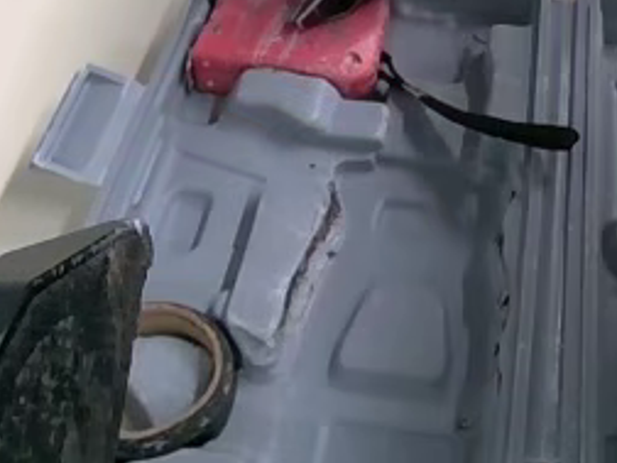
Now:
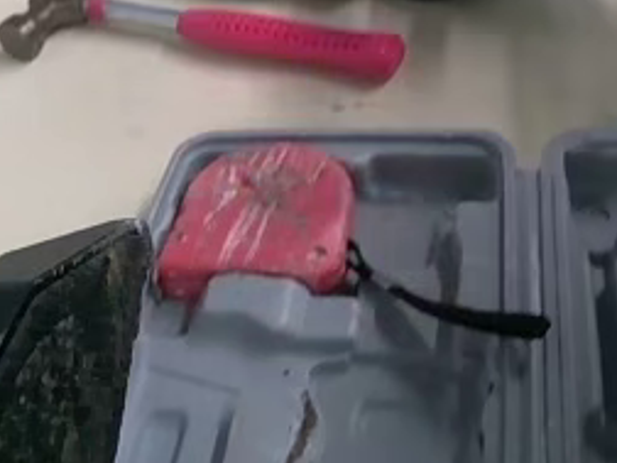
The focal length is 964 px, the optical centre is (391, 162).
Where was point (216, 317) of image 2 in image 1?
[247, 107]
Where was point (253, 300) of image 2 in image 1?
[285, 95]
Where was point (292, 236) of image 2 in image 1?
[327, 41]
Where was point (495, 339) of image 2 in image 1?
[521, 149]
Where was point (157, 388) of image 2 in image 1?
[185, 169]
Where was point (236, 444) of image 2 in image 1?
[262, 224]
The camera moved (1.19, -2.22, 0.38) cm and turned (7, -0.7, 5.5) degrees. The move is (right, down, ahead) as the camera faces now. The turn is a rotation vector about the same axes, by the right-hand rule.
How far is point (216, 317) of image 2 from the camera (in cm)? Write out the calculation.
In image 1: (247, 107)
Lens distortion: small
With the camera's turn undone = (247, 107) rotated by (-7, 0.7, -5.5) degrees = (260, 238)
Parallax in y = 238 - 317 = -79 px
Pixels from centre = 238 - 162 = 76 px
Depth = (focal length * move down - pixels from centre * move ahead) / parallax = (964 * (-2.22) - 76 * 0.38) / (-79) = (-2140.08 - 28.88) / (-79) = -2168.96 / (-79) = 27.5 cm
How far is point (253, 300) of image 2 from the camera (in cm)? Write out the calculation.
In image 1: (285, 95)
Lens distortion: small
With the camera's turn undone = (285, 95) rotated by (-7, 0.7, -5.5) degrees = (297, 223)
Parallax in y = 223 - 300 = -77 px
Pixels from centre = 223 - 162 = 61 px
Depth = (focal length * move down - pixels from centre * move ahead) / parallax = (964 * (-2.22) - 61 * 0.38) / (-77) = (-2140.08 - 23.18) / (-77) = -2163.26 / (-77) = 28.1 cm
